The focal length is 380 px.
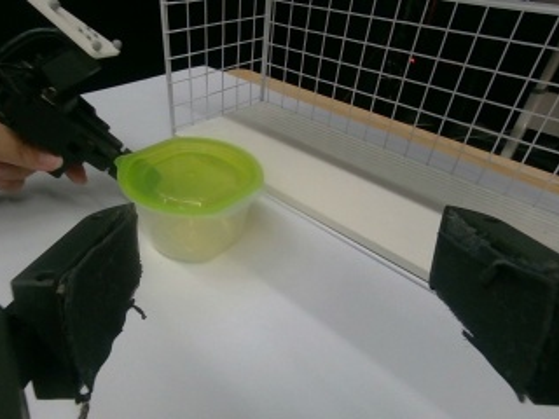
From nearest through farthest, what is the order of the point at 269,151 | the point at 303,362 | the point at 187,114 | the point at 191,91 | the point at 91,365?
1. the point at 91,365
2. the point at 303,362
3. the point at 269,151
4. the point at 187,114
5. the point at 191,91

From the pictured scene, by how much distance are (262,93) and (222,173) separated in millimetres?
249

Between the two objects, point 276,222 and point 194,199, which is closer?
point 194,199

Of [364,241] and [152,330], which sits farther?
[364,241]

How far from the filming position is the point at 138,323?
9.48 inches

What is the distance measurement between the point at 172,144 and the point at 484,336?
28.9cm

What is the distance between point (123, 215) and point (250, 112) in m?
0.430

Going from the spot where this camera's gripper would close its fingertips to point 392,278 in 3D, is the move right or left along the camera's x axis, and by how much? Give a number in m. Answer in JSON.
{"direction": "right", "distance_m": 0.086}

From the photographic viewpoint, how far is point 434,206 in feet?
1.168

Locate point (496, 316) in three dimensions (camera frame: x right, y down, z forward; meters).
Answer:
(0.043, 0.021, 0.079)

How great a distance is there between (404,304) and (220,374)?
139 millimetres

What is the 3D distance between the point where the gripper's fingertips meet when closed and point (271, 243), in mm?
207

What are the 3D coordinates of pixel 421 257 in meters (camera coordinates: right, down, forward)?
(0.108, 0.037, 0.300)

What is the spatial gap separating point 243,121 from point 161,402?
0.342 m

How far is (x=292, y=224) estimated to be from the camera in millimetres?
341

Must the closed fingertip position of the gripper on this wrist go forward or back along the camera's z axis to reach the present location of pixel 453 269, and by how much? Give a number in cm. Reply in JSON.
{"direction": "back", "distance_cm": 2.2}

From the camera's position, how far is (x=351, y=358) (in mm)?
239

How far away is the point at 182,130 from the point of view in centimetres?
44.0

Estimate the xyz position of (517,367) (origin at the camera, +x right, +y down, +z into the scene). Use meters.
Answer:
(0.045, 0.030, 0.075)

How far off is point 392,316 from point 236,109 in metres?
0.339

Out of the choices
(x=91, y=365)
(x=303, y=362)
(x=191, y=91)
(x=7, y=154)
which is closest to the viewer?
(x=91, y=365)

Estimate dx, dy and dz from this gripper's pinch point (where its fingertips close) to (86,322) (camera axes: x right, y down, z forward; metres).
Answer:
(-0.034, 0.014, -0.048)

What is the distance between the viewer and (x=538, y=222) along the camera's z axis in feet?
1.150

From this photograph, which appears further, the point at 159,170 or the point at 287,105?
the point at 287,105

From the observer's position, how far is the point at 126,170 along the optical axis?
28.9cm

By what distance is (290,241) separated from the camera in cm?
32.2

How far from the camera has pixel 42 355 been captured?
61mm
